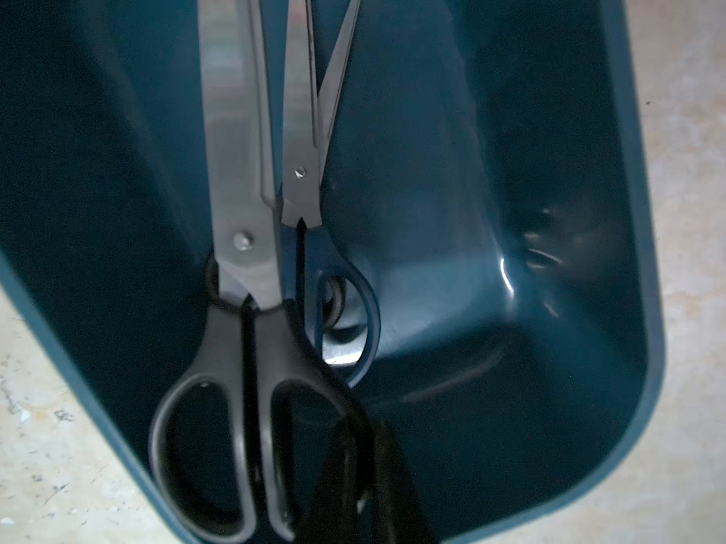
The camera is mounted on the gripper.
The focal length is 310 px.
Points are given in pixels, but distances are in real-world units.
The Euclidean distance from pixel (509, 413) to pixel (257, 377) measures 4.1 inches.
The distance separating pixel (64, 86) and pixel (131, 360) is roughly 3.6 inches.
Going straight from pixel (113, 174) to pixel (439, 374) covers 6.4 inches.
